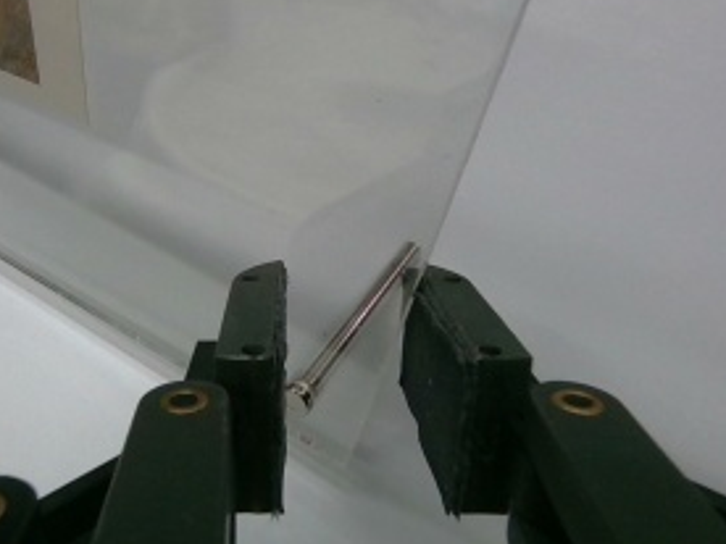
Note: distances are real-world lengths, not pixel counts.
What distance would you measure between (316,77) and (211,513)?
17.6 cm

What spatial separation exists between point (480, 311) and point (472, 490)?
0.026m

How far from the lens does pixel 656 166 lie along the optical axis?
19.9 centimetres

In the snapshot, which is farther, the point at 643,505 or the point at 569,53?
the point at 569,53

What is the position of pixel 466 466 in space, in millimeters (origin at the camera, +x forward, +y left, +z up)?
(78, -14, -26)

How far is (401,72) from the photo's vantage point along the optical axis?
0.667 feet

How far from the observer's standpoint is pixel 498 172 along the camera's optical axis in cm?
19.1

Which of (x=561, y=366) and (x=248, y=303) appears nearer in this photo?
(x=248, y=303)

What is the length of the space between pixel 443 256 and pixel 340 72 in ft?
0.262

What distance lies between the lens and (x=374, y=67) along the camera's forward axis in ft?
0.668

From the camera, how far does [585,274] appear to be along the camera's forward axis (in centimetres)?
17.1

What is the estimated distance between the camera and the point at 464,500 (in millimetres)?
79

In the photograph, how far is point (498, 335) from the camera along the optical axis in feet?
0.268

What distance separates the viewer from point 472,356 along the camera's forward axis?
0.077 meters

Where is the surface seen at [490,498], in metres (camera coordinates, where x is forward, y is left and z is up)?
(0.080, -0.017, -0.031)

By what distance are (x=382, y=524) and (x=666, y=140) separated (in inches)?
6.34

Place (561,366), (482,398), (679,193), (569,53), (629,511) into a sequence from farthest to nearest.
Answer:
(569,53)
(679,193)
(561,366)
(482,398)
(629,511)

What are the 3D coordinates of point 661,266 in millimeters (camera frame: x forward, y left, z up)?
(175, -85, 2)

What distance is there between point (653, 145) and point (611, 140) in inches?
0.54

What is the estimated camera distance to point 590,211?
185 millimetres

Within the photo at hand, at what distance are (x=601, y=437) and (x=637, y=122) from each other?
17.4 cm

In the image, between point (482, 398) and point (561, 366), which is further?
point (561, 366)

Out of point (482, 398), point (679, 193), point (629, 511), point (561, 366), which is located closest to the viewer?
point (629, 511)
